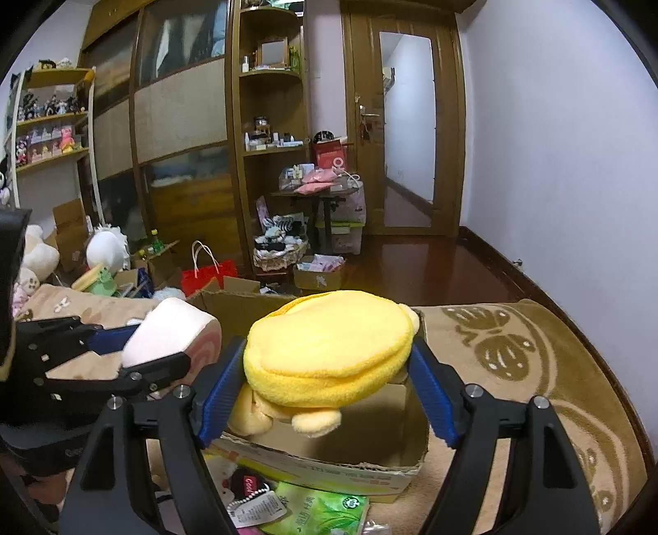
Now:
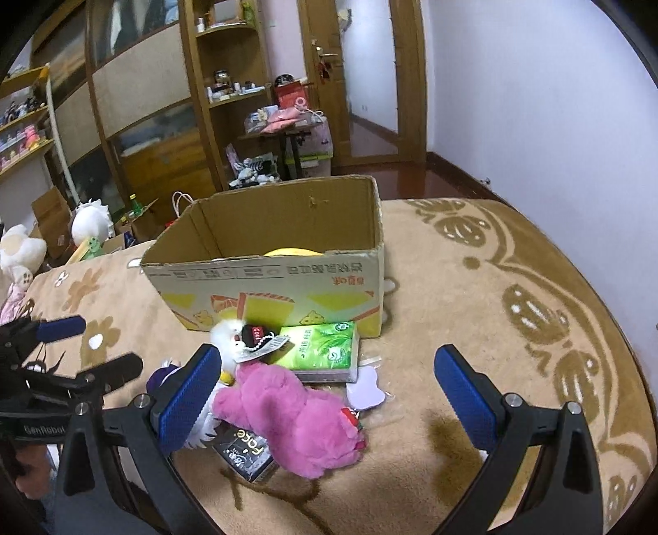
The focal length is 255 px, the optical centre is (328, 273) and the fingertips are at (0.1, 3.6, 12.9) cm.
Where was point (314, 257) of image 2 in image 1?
[331, 467]
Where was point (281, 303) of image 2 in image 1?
[283, 472]
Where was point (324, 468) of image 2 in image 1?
out of view
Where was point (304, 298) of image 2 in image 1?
[310, 478]
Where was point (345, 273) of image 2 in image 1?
[368, 478]
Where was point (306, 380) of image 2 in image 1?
out of view
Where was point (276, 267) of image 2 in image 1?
[280, 458]
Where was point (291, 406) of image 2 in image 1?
out of view
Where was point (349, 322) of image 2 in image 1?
[361, 498]
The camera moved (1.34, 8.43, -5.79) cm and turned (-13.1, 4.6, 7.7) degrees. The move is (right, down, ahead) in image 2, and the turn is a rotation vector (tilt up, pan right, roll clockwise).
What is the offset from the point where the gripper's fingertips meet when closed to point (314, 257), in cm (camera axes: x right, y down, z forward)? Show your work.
In image 1: (331, 467)
Lens distortion: too large to triangulate
Depth by eye: about 18.1 cm
Right of the camera = (x - centre x) * depth / focal length = (314 - 328) * 18.1 / 255 = -1.0 cm
Down from the camera = (y - centre y) * depth / focal length = (257 - 273) * 18.1 / 255 = -1.1 cm
Offset = (right, down, depth) - fingertips = (-1.0, -1.1, 18.1) - (0.1, 3.6, 12.9) = (-1.1, -4.7, 5.2) cm
Between the fingers? no
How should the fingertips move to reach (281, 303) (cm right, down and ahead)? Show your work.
In image 1: (283, 472)
Lens distortion: too large to triangulate
Depth by eye: about 22.1 cm
Right of the camera = (x - centre x) * depth / focal length = (281 - 328) * 22.1 / 255 = -4.1 cm
Down from the camera = (y - centre y) * depth / focal length = (303 - 273) * 22.1 / 255 = 2.6 cm
Offset = (right, down, depth) - fingertips = (-4.1, 2.6, 22.1) - (0.1, 3.6, 12.9) = (-4.2, -1.0, 9.2) cm
Between the fingers? no
